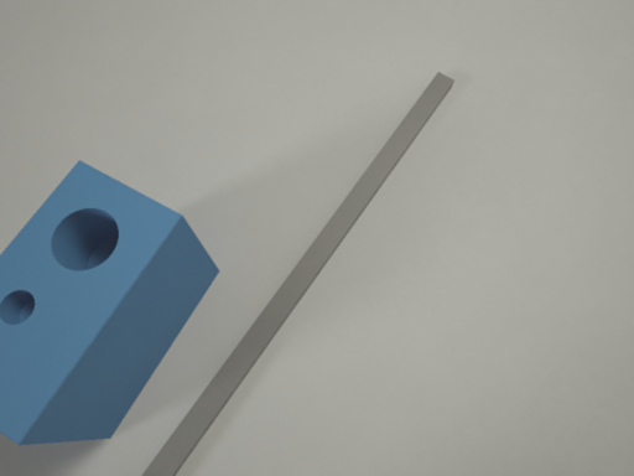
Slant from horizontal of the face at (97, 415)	90 degrees
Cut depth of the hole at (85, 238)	1.2 in
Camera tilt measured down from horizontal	69 degrees
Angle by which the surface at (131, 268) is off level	0 degrees
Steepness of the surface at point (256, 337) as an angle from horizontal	0 degrees
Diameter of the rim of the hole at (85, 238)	1.0 in
